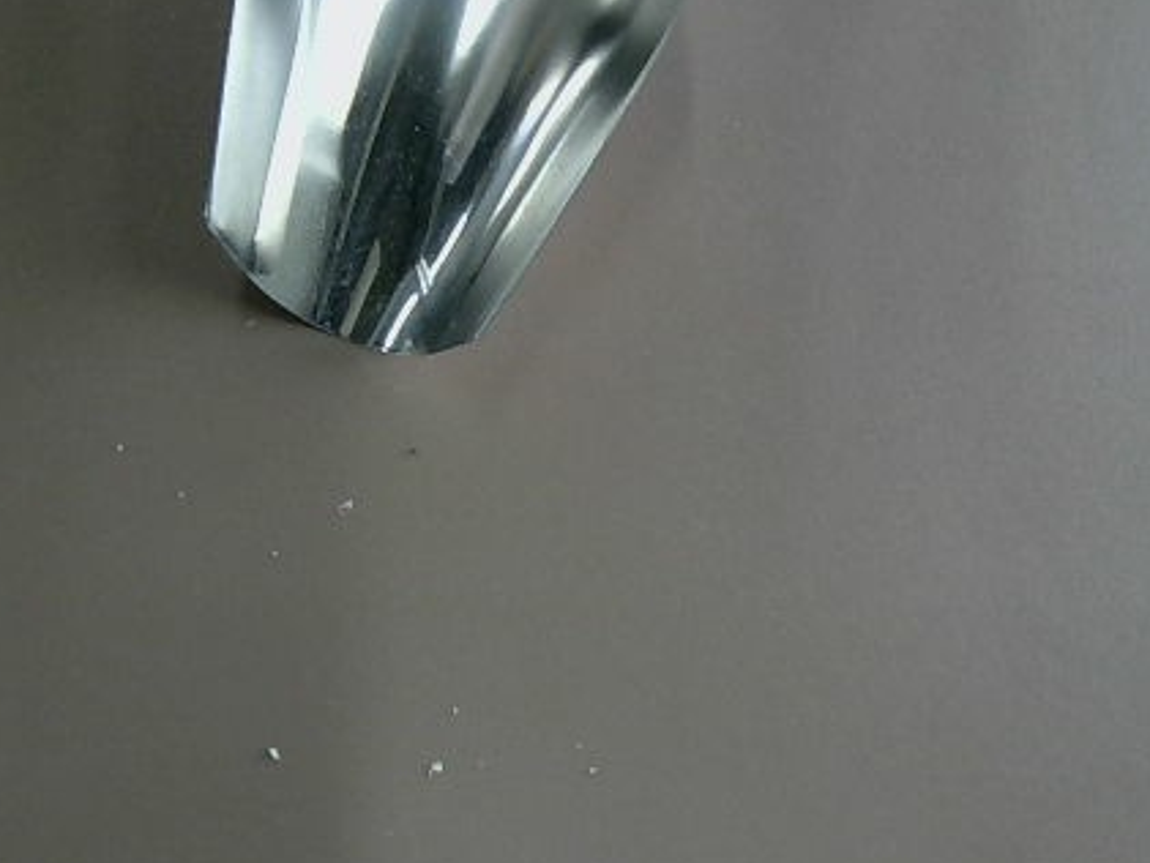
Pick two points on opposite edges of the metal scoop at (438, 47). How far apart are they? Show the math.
True size ≈ 9.2 cm
Edge pixels: (231, 20), (646, 75)
Size in the image = √((646 - 231)² + (75 - 20)²) = 419 px
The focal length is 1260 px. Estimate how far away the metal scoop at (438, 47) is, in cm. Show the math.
Depth = focal length · true size / size in the image = 1260 · 9.2 / 419 = 27.7 cm
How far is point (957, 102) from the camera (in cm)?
31.6
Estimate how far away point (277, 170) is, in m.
0.286
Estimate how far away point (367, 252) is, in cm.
29.3
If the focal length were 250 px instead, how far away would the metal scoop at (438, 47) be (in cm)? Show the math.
Depth = focal length · true size / size in the image = 250 · 9.2 / 419 = 5.5 cm
